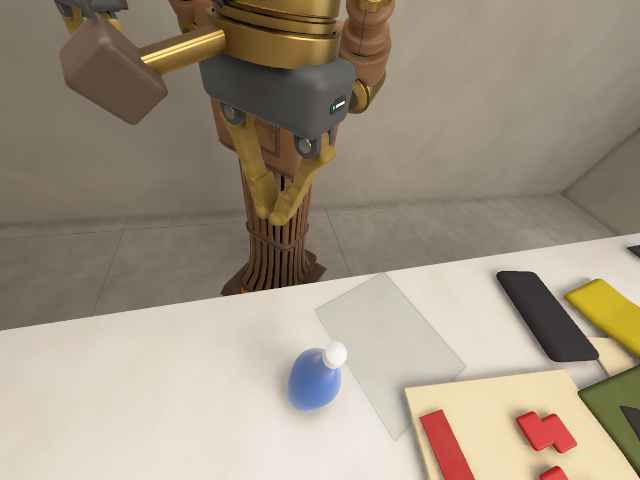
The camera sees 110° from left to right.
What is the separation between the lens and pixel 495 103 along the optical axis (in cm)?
177.4

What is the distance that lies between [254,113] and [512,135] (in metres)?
2.797

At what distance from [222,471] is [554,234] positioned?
11.401 ft

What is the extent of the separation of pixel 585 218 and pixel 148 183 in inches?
183.29

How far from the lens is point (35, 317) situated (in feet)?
4.067

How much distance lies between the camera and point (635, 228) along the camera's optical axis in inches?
99.70

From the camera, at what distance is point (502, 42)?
56.81 inches

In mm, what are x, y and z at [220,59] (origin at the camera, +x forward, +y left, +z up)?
(124, 55, 99)

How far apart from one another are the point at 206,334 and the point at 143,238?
1.440 m

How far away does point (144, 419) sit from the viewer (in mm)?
510

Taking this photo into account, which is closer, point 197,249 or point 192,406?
point 192,406

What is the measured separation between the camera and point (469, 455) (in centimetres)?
53.9

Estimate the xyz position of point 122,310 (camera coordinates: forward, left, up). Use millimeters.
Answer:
(1329, 1162, -415)

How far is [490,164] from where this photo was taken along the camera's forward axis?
7.573 feet

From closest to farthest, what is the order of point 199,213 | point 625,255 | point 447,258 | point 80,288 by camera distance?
point 625,255 < point 80,288 < point 199,213 < point 447,258

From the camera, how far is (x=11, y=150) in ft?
4.080

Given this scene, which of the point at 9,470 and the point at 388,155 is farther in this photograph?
the point at 388,155

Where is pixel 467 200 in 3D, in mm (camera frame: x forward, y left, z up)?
(2655, -1734, 464)

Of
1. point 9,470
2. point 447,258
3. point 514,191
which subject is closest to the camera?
point 9,470

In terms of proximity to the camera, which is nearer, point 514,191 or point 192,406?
point 192,406

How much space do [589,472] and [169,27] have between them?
211.5 cm

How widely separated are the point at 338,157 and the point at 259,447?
173.2 centimetres

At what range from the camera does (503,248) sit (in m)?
2.203
